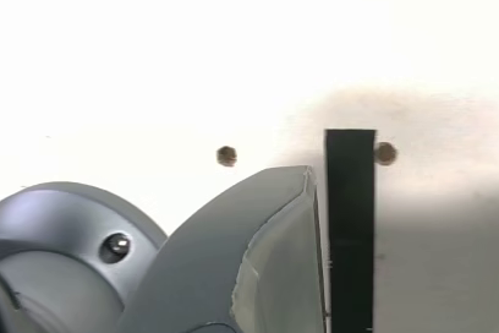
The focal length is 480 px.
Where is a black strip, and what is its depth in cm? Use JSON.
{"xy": [350, 147], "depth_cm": 19.0}
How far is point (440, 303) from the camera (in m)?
0.21
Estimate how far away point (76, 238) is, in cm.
19.7
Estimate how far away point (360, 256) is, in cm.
20.8
